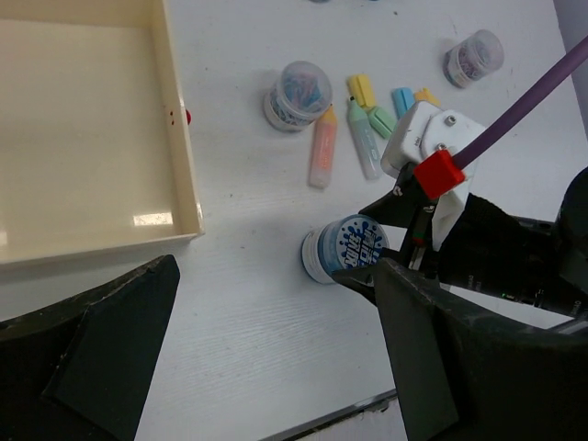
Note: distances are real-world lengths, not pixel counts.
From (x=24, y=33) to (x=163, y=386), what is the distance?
34.0 centimetres

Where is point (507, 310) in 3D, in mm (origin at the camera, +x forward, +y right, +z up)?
(506, 312, -123)

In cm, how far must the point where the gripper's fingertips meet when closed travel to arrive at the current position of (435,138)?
11.0

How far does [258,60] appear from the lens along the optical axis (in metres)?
0.406

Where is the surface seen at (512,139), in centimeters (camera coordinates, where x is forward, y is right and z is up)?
(55.8, 35.2, 13.3)

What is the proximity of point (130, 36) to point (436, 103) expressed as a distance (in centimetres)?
38.9

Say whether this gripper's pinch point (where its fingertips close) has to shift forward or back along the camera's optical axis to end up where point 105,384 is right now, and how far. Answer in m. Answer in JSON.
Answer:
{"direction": "back", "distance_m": 0.055}

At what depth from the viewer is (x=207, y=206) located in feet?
1.189

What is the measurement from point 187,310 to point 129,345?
0.243 meters

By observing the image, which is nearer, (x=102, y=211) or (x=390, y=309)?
(x=390, y=309)

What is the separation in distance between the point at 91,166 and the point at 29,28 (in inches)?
5.27

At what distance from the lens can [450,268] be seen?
24.1 cm

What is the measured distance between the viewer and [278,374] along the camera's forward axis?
367 millimetres

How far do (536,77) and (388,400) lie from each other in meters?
0.578

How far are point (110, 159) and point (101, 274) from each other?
105mm

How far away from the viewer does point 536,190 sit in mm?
563

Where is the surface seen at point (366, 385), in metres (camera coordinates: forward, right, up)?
(0.404, 0.089, -0.182)

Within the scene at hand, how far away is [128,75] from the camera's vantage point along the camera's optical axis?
34.8 cm

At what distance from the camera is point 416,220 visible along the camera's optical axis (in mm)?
231

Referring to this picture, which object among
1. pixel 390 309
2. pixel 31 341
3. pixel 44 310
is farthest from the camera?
pixel 390 309

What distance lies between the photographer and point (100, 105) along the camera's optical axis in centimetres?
33.5

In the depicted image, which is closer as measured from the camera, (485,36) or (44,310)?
(44,310)

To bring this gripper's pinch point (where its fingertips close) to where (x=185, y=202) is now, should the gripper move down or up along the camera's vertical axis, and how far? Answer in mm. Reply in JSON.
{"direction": "up", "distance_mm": 36}

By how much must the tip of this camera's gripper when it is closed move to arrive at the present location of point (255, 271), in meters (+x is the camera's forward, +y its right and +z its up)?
(0.223, -0.027, -0.032)

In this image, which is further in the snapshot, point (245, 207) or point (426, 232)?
point (245, 207)

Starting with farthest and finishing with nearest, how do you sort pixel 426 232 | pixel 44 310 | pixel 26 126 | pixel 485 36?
pixel 485 36 > pixel 26 126 > pixel 426 232 > pixel 44 310

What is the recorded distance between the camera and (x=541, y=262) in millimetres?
212
